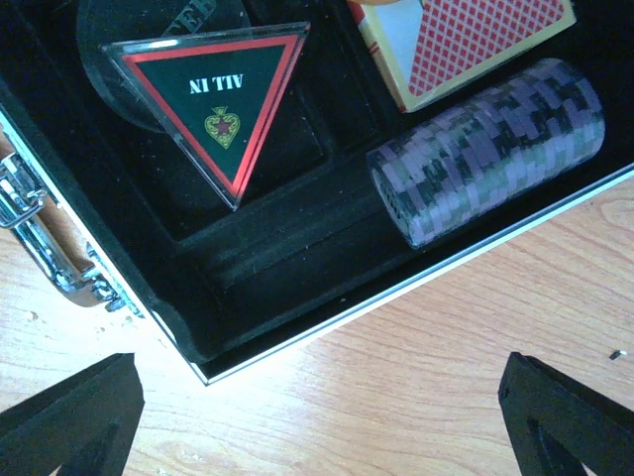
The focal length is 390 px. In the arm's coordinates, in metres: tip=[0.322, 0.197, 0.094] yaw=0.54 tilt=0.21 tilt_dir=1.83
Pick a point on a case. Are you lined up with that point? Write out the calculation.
Case: at (252, 282)
Where the gripper would land: (313, 284)
Error right in the image ≈ -0.026 m
Error up in the image ≈ -0.004 m
Image right, in the arm's axes = (cos(yaw), sin(yaw)) = (cos(0.54), sin(0.54)) = (0.858, 0.514)
Image up, in the arm's axes = (-sin(yaw), cos(yaw)) = (-0.514, 0.858)
Move = error right * image right + error up * image up = -0.026 * (0.858, 0.514) + (-0.004) * (-0.514, 0.858) = (-0.020, -0.017) m
Goal = tip + move = (0.322, 0.197) + (-0.020, -0.017) = (0.302, 0.180) m
Length of the move = sqrt((-0.020)^2 + (-0.017)^2) = 0.026 m
Lined up (within 0.02 m)? 0.026 >= 0.02, so no
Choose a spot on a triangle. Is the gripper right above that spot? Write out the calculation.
Triangle: at (212, 86)
Where the gripper would land: (313, 284)
Error right in the image ≈ -0.036 m
Error up in the image ≈ 0.074 m
Image right, in the arm's axes = (cos(yaw), sin(yaw)) = (cos(0.54), sin(0.54)) = (0.858, 0.514)
Image up, in the arm's axes = (-sin(yaw), cos(yaw)) = (-0.514, 0.858)
Move = error right * image right + error up * image up = -0.036 * (0.858, 0.514) + 0.074 * (-0.514, 0.858) = (-0.069, 0.045) m
Goal = tip + move = (0.322, 0.197) + (-0.069, 0.045) = (0.253, 0.242) m
Length of the move = sqrt((-0.069)^2 + 0.045^2) = 0.082 m
Lined up (within 0.02 m)? 0.082 >= 0.02, so no
